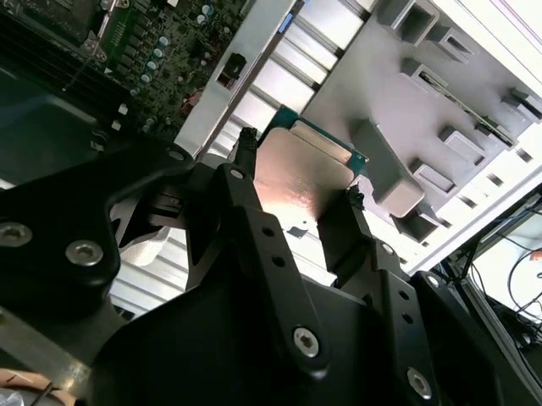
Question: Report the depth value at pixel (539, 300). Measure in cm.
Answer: 154.3 cm

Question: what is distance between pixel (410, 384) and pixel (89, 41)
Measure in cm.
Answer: 36.5 cm

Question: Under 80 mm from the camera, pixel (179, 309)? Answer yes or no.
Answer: Yes

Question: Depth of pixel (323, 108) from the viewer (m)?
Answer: 0.361 m

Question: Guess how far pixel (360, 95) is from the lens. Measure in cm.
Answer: 35.2 cm

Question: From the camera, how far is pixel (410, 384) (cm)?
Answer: 6.5 cm

